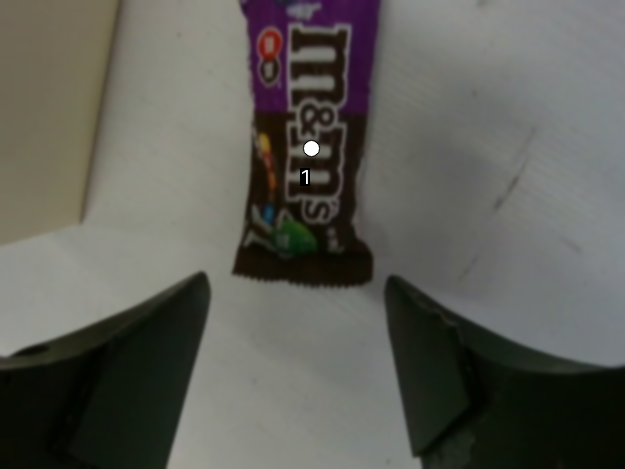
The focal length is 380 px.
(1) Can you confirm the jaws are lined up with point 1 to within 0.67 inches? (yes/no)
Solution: No
